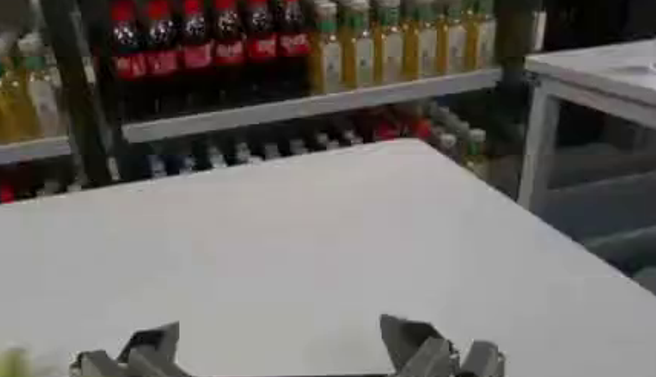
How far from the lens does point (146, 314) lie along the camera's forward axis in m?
0.38

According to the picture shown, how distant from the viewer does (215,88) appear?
3.720 feet

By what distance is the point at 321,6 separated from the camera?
1.14m

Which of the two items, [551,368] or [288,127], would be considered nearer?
[551,368]

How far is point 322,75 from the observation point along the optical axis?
1.18m

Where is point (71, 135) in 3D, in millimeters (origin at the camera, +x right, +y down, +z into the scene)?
(-516, -107, 976)

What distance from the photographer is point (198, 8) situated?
1.08m

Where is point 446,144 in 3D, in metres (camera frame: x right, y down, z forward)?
(0.290, -0.106, 1.315)

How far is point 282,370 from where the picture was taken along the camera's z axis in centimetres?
32.7

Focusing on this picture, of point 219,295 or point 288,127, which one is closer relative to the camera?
point 219,295

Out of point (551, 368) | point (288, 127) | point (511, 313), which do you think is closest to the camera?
point (551, 368)

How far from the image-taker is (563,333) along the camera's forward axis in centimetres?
35.7

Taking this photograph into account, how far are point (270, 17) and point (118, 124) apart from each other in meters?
0.40

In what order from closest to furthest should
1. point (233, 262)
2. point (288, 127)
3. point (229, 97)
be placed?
point (233, 262) < point (229, 97) < point (288, 127)

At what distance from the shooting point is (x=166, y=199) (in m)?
0.57

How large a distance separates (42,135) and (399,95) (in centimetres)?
80.9

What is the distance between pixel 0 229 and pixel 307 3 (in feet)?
2.85

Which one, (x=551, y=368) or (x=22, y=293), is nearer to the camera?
(x=551, y=368)

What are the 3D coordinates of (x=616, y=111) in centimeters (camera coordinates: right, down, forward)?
(50.2, -13.3, 95.8)

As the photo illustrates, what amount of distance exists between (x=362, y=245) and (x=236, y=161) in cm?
84.1

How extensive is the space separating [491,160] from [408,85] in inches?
13.64

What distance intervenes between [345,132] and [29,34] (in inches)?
30.78

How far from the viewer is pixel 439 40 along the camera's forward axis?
4.030 feet
